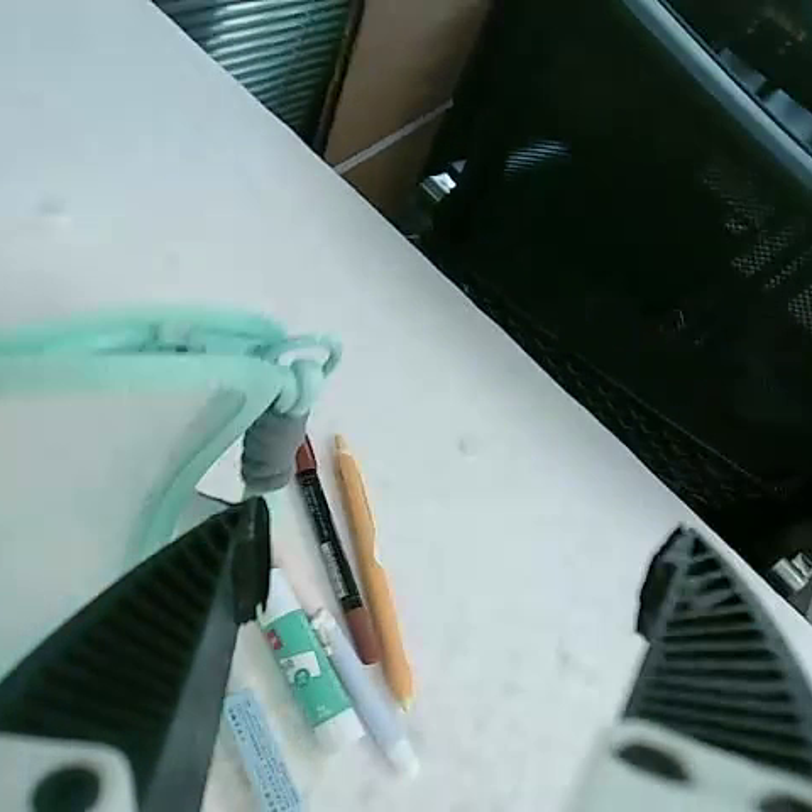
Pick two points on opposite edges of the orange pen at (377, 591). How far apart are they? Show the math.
Actual size ≈ 14.6 cm
Edge pixels: (338, 435), (407, 708)
Size in the image = √((407 − 338)² + (708 − 435)²) = 282 px
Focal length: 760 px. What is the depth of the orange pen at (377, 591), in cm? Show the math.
Depth = focal length × actual size / size in the image = 760 × 14.6 / 282 = 39.3 cm
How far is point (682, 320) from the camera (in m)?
0.58
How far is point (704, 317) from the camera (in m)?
0.56
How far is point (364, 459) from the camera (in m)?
0.43
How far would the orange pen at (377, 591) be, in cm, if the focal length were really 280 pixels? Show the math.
Depth = focal length × actual size / size in the image = 280 × 14.6 / 282 = 14.5 cm
